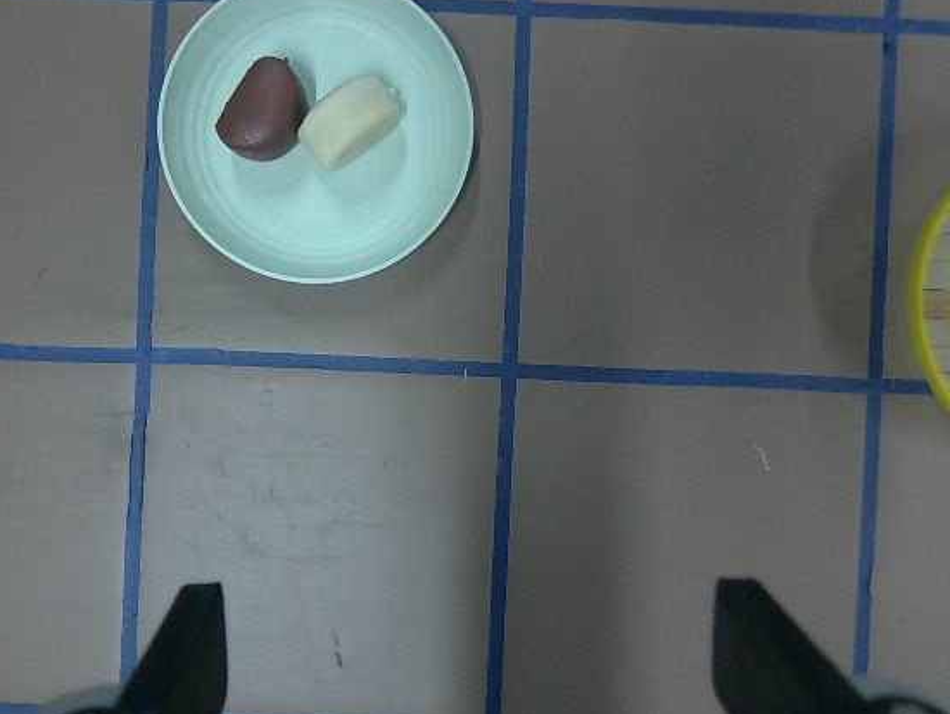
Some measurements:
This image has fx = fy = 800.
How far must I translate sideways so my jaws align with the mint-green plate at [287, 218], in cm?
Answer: Probably 8.8 cm to the left.
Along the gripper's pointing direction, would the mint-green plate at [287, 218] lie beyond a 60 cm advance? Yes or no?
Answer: No.
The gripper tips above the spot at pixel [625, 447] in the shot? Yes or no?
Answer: No.
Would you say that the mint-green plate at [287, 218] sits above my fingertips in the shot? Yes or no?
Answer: Yes.
